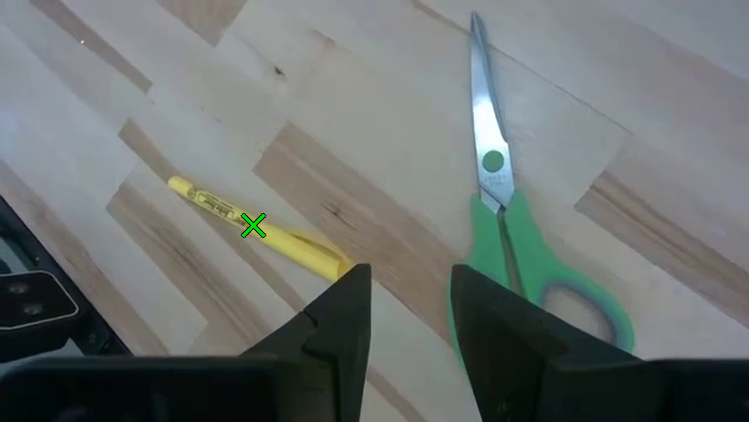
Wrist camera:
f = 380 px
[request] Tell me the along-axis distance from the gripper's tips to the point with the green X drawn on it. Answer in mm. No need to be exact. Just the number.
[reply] 105
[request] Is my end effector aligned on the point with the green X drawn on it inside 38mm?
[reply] No
